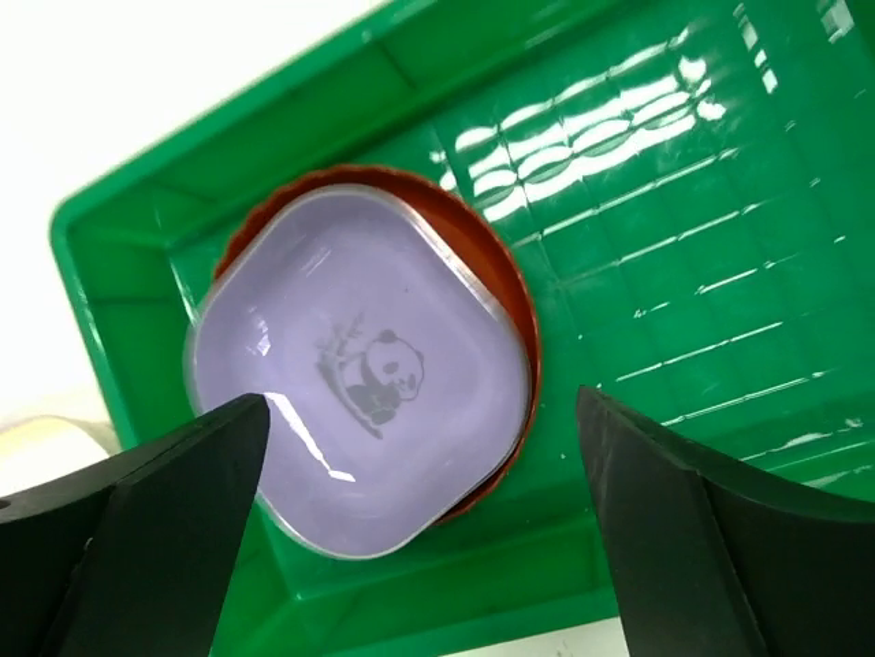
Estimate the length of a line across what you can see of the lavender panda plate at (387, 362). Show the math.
Actual span ≈ 14.2 cm
Opposite edges: (246, 250), (461, 497)
Span in pixels = sqrt((461 - 246)^2 + (497 - 250)^2) = 327 px
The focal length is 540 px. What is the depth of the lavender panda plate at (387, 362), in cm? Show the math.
Distance from the camera = focal length * actual span / span in pixels = 540 * 14.2 / 327 = 23.4 cm
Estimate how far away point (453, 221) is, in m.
0.248
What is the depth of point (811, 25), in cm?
21.7
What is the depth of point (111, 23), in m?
0.314
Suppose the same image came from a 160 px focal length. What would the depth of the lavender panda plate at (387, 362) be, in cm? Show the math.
Distance from the camera = focal length * actual span / span in pixels = 160 * 14.2 / 327 = 6.9 cm
